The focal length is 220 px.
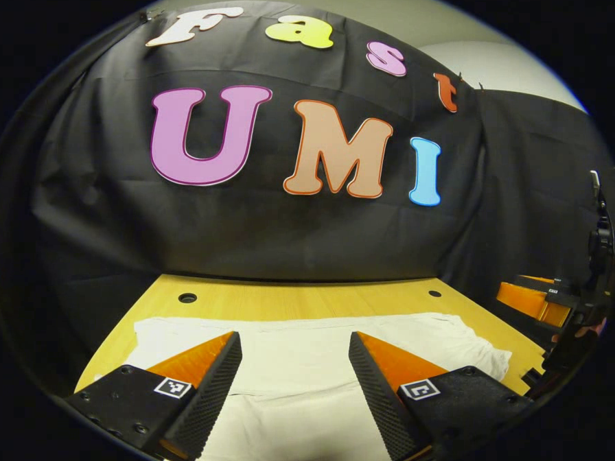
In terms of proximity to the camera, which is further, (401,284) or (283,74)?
(401,284)

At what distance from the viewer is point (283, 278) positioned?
645 millimetres

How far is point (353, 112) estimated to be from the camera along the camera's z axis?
493 mm

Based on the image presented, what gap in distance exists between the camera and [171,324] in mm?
370

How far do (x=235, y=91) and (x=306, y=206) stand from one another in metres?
0.386

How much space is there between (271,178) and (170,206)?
0.895 ft

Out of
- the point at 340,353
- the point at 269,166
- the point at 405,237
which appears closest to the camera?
the point at 340,353

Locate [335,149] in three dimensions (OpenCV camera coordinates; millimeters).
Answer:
(72, -234, 520)

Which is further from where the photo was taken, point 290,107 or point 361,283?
point 361,283

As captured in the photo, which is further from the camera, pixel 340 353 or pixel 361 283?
pixel 361 283

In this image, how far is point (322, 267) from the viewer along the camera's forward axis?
2.112ft

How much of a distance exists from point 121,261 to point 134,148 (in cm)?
37.3

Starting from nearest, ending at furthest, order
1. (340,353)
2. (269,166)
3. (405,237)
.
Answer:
1. (340,353)
2. (269,166)
3. (405,237)

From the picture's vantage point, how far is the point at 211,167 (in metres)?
0.465

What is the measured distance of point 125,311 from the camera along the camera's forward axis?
0.487 m

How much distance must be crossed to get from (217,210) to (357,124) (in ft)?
1.451

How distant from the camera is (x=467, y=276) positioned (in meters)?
0.686

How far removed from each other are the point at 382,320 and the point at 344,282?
23.5cm

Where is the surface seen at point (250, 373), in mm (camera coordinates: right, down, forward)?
(-99, 288, 303)

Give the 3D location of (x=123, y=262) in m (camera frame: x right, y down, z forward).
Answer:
(-0.547, 0.101, 0.481)

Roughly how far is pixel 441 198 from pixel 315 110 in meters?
0.494

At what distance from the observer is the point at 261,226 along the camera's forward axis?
561 mm

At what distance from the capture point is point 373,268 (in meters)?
0.680
